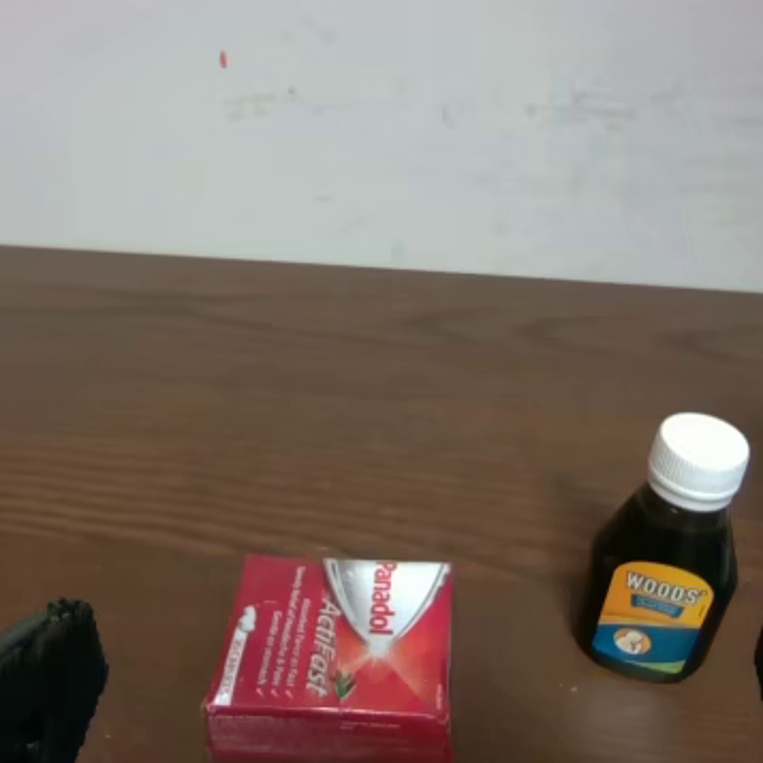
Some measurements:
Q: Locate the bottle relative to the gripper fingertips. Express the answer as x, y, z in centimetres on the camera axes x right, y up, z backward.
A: [8.9, -2.9, -15.1]
